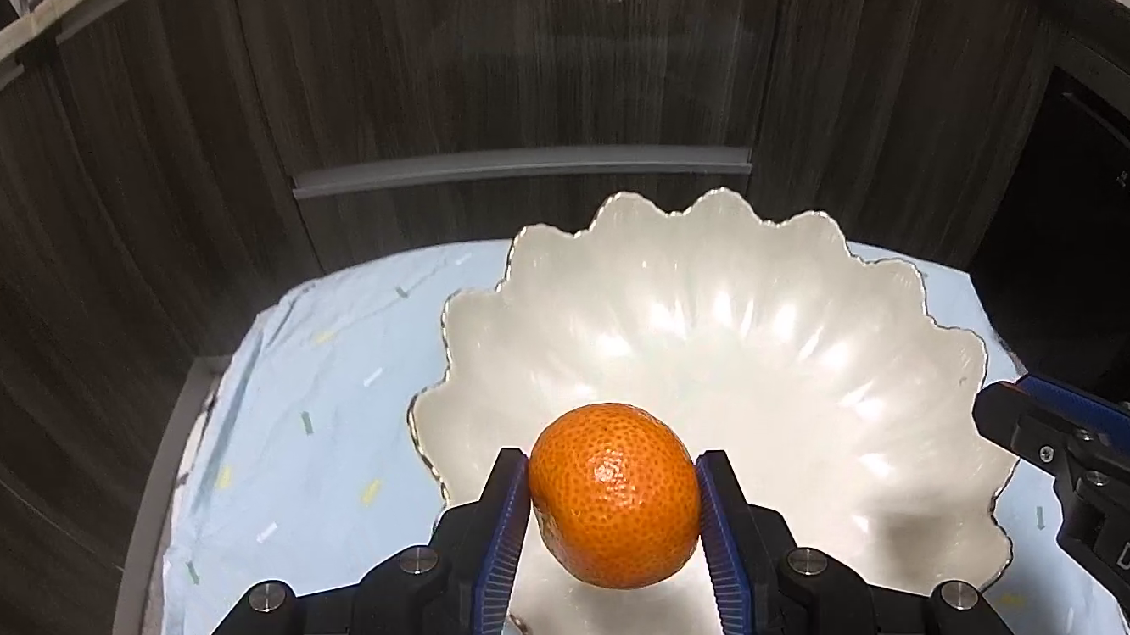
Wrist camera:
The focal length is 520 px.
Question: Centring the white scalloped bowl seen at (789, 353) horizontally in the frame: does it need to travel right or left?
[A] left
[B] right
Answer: A

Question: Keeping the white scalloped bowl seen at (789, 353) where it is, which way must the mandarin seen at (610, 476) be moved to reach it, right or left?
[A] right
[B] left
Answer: A

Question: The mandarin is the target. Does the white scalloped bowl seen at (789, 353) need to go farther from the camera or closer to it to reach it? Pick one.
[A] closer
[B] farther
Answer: A

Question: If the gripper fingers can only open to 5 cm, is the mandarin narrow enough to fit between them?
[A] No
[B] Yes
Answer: B

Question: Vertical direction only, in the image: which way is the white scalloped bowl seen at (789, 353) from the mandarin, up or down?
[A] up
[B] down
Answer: A

